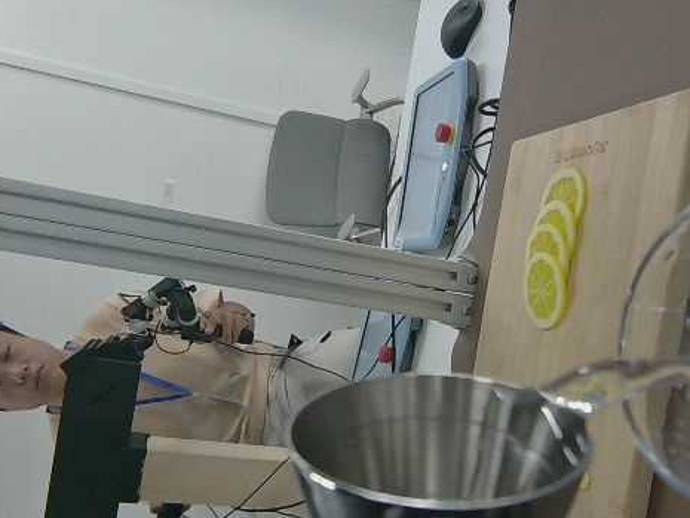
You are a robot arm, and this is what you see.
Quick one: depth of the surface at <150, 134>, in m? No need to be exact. 2.52 m.
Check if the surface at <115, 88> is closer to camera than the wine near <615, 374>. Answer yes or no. No.
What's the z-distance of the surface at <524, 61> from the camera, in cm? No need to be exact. 68 cm.
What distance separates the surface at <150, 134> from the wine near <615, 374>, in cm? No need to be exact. 252 cm.
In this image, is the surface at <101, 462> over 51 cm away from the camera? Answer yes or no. Yes.
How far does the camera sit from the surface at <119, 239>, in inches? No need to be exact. 24 in.
